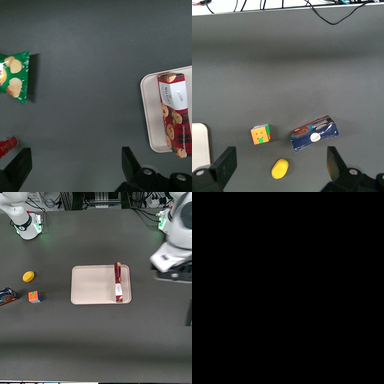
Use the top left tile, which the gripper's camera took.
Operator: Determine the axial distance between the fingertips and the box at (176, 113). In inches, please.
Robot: around 9.8 in
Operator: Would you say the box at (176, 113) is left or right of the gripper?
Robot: right
